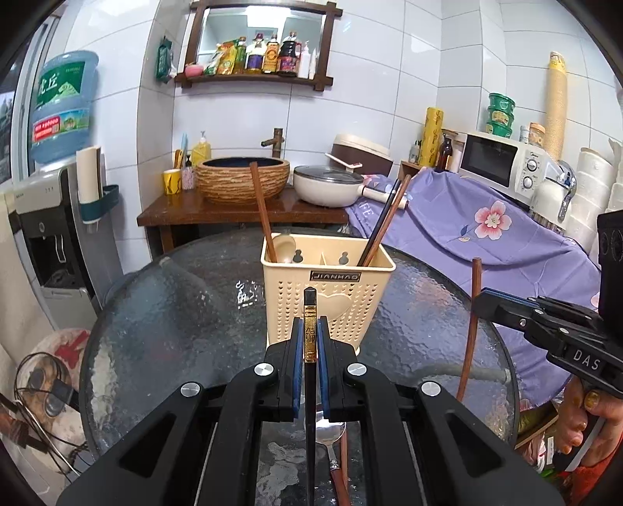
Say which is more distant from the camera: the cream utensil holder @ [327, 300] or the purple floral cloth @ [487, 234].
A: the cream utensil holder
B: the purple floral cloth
B

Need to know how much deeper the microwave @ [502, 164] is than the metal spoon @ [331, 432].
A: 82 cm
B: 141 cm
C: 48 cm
C

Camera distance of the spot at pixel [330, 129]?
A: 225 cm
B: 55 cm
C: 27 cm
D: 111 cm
D

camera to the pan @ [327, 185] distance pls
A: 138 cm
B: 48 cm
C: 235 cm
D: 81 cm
D

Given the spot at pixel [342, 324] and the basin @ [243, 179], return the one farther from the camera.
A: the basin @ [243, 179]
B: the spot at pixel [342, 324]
A

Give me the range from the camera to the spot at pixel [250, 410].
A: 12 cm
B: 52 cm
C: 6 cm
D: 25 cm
C

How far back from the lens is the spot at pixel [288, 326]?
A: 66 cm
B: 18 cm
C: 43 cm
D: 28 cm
D

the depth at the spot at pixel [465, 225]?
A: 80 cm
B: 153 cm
A

